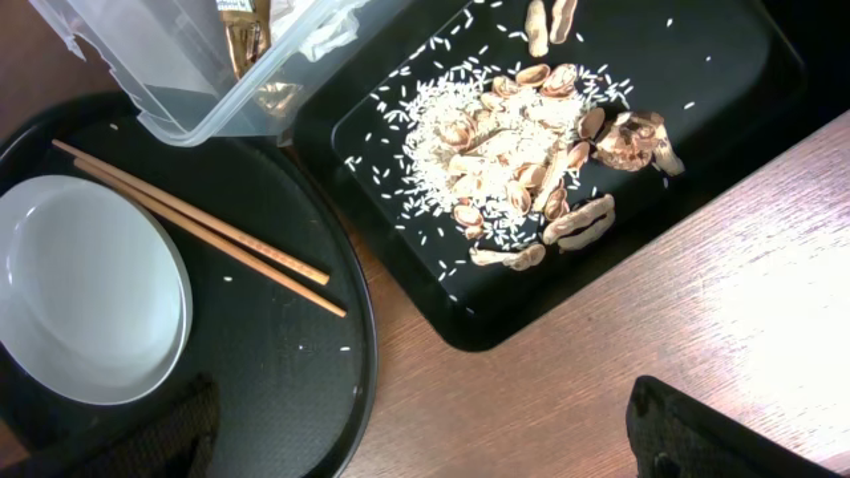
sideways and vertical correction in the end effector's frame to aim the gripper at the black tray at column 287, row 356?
The in-plane displacement from the gripper axis to the black tray at column 287, row 356 amounts to 105 millimeters left and 151 millimeters down.
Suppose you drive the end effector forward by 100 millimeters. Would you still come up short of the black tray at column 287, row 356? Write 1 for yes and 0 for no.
1
